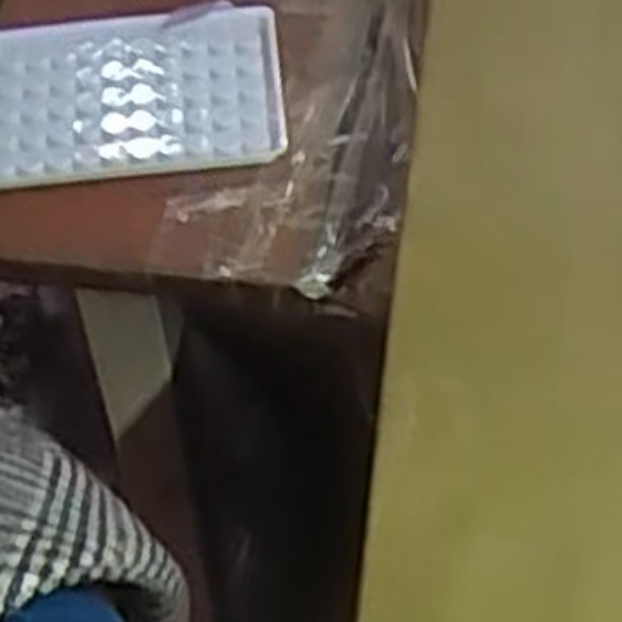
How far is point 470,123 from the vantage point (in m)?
0.48

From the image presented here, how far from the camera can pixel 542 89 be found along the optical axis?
0.49 m

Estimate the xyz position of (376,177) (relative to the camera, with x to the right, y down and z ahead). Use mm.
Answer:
(27, -54, 522)

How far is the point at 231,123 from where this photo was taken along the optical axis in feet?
1.76

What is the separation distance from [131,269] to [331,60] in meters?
0.14

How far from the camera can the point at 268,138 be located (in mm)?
527

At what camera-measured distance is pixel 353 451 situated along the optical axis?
1.00 meters

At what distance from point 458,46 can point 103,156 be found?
151mm

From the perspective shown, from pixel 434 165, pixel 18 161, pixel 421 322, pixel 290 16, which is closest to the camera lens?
pixel 421 322

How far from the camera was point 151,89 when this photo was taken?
0.55 meters

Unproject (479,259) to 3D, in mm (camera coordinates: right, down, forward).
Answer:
(58, -18, 444)

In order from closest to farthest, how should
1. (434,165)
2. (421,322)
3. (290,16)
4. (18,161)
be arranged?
(421,322), (434,165), (18,161), (290,16)

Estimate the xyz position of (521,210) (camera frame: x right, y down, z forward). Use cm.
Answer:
(7.5, -3.6, 45.9)

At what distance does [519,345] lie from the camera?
41.9 centimetres

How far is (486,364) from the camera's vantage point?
41.3cm

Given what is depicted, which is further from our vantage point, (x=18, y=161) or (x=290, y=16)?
(x=290, y=16)

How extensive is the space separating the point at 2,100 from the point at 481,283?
0.23 metres

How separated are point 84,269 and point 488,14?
0.19 m

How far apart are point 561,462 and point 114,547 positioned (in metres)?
0.14

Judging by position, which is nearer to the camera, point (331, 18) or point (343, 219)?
point (343, 219)

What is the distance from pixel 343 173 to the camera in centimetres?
52.2

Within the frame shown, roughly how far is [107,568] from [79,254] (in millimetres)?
209

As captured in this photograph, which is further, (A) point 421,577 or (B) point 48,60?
(B) point 48,60
